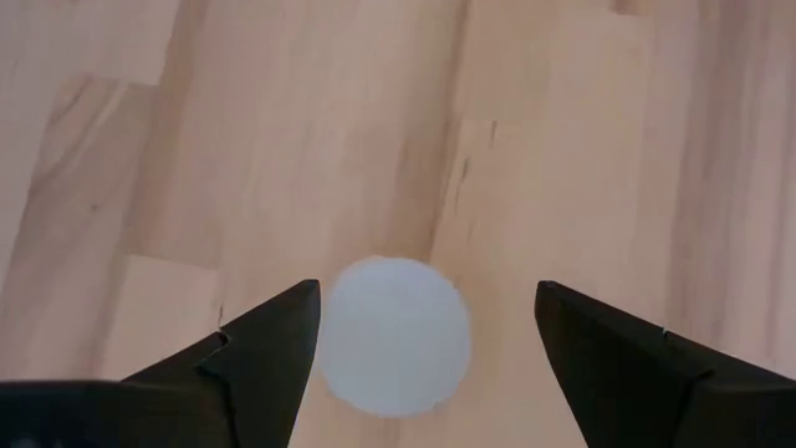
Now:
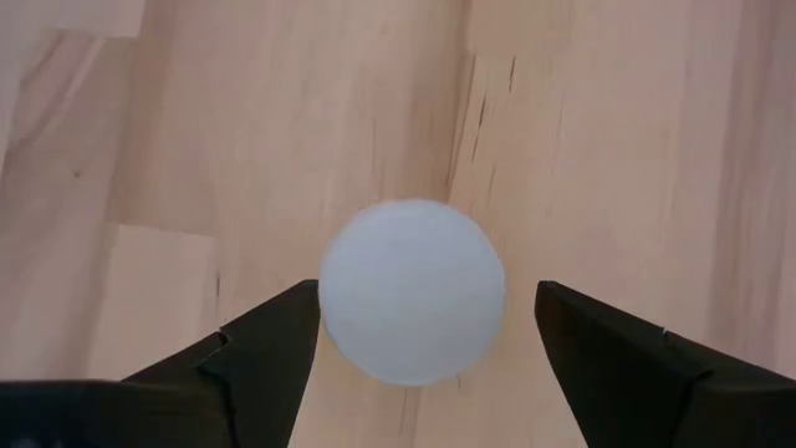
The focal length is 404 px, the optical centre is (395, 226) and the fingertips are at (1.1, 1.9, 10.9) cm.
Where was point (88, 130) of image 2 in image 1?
[108, 167]
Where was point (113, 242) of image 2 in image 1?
[125, 270]
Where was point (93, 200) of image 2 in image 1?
[109, 232]
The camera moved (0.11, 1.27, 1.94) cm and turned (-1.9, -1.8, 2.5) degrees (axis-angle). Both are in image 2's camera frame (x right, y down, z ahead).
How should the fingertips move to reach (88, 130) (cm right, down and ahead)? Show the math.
Same point in image 1: (108, 167)
Lens distortion: small
Corrected for the turn = (108, 167) rotated by (1.9, 1.8, -2.5) degrees = (123, 167)
Disparity in y = 167 - 130 = 37 px
Pixels from centre = 167 - 226 = -59 px
Depth = (focal length × move down - pixels from centre × move ahead) / disparity = (404 × 1.27 - (-59) × 1.94) / 37 = (513.08 - (-114.46)) / 37 = 627.54 / 37 = 17.0 cm
Right of the camera ≈ -13.1 cm
Down from the camera ≈ -4.1 cm
Offset = (right, down, depth) - fingertips = (-13.1, -4.1, 17.0) - (1.1, 1.9, 10.9) = (-14.2, -6.0, 6.1) cm
Would the fingertips close on that exact spot? no
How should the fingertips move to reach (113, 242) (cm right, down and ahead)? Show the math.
Same point in image 1: (125, 270)
Lens distortion: small
Corrected for the turn = (125, 270) rotated by (1.9, 1.8, -2.5) degrees = (146, 267)
Disparity in x = 146 - 113 = 33 px
Pixels from centre = 146 - 395 = -249 px
Depth = (focal length × move right - pixels from centre × move ahead) / disparity = (404 × 0.11 - (-249) × 1.94) / 33 = (44.44 - (-483.06)) / 33 = 527.5 / 33 = 16.0 cm
Right of the camera = (x - centre x) × depth / focal length = (113 - 395) × 16.0 / 404 = -11.2 cm
Down from the camera = (y - centre y) × depth / focal length = (242 - 226) × 16.0 / 404 = 0.6 cm
Offset = (right, down, depth) - fingertips = (-11.2, 0.6, 16.0) - (1.1, 1.9, 10.9) = (-12.3, -1.3, 5.1) cm
Would the fingertips close on that exact spot? no
